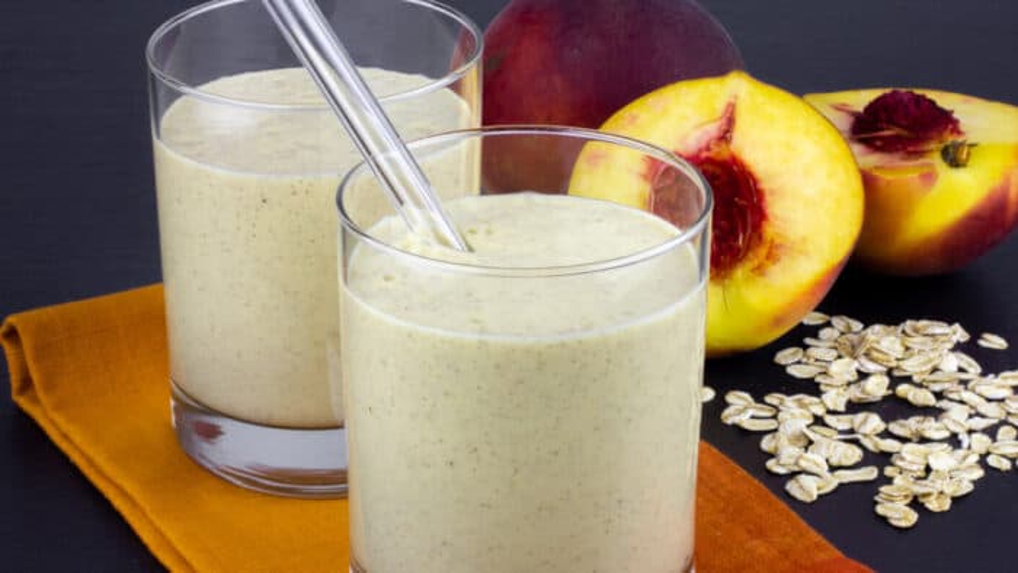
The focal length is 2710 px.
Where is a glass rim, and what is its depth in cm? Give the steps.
Pixel: (557, 268)
Edges: (336, 207), (711, 198)
Size in the image = √((711 - 336)² + (207 - 198)²) = 375 px
Physical size ≈ 7.7 cm
Depth = focal length × physical size / size in the image = 2710 × 7.7 / 375 = 55.6 cm
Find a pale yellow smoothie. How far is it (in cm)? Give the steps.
Pixel: (265, 237)
Edges: (230, 415), (300, 69)
Size in the image = √((300 - 230)² + (415 - 69)²) = 353 px
Physical size ≈ 8.3 cm
Depth = focal length × physical size / size in the image = 2710 × 8.3 / 353 = 63.7 cm
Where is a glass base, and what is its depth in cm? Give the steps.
Pixel: (262, 451)
Edges: (173, 423), (345, 477)
Size in the image = √((345 - 173)² + (477 - 423)²) = 180 px
Physical size ≈ 4.3 cm
Depth = focal length × physical size / size in the image = 2710 × 4.3 / 180 = 64.7 cm
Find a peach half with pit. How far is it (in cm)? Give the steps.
Pixel: (752, 197)
Edges: (659, 89), (822, 295)
Size in the image = √((822 - 659)² + (295 - 89)²) = 263 px
Physical size ≈ 6.9 cm
Depth = focal length × physical size / size in the image = 2710 × 6.9 / 263 = 71.1 cm
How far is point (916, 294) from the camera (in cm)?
76.5
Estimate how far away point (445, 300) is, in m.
0.546
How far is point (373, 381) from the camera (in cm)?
56.0
